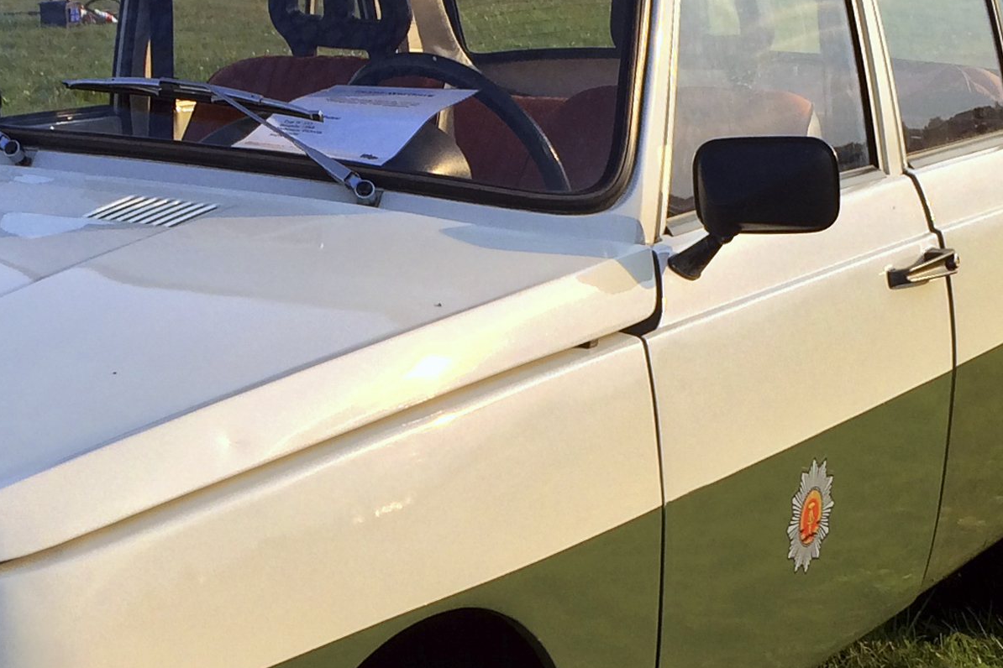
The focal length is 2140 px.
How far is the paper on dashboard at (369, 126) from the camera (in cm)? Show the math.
Opposite edges: (237, 147), (474, 92)
True size ≈ 40.2 cm
Size in pixels = √((474 − 237)² + (147 − 92)²) = 243 px
Distance = focal length × true size ÷ size in pixels = 2140 × 40.2 ÷ 243 = 354.0 cm
